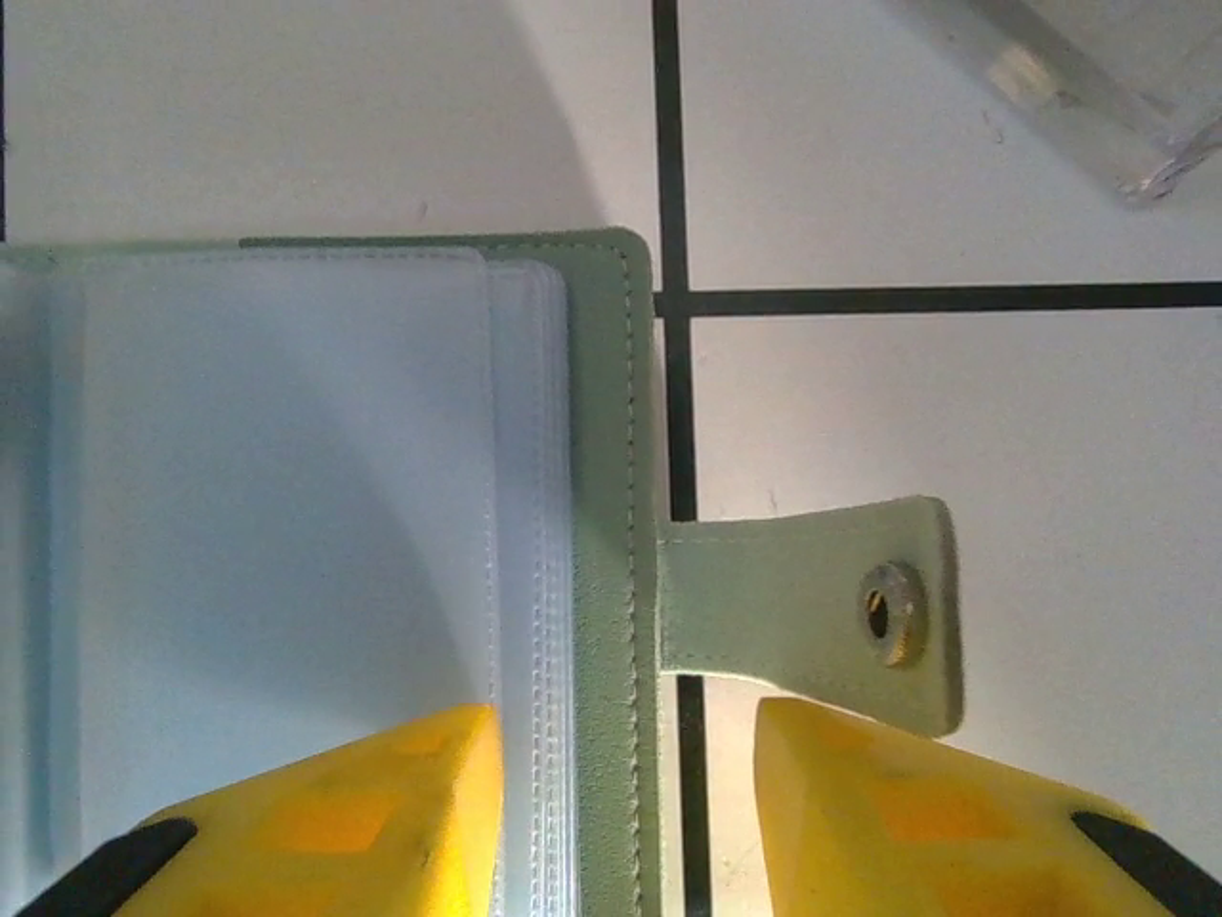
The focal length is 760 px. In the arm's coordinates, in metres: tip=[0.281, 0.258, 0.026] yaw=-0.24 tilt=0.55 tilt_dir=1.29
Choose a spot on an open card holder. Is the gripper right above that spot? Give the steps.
Open card holder: at (287, 537)
Going straight down, the gripper lands at: (624, 720)
Offset right in the image: about -0.047 m
Offset up in the image: about 0.027 m
Image right, in the arm's axes = (cos(yaw), sin(yaw)) = (cos(-0.24), sin(-0.24)) = (0.971, -0.238)
Image up, in the arm's axes = (-sin(yaw), cos(yaw)) = (0.238, 0.971)
Move = offset right * image right + offset up * image up = -0.047 * (0.971, -0.238) + 0.027 * (0.238, 0.971) = (-0.039, 0.037) m
Goal = tip + move = (0.281, 0.258) + (-0.039, 0.037) = (0.242, 0.295) m
Length of the move = sqrt((-0.039)^2 + 0.037^2) = 0.054 m
Lined up (within 0.02 m)? 0.054 >= 0.02, so no
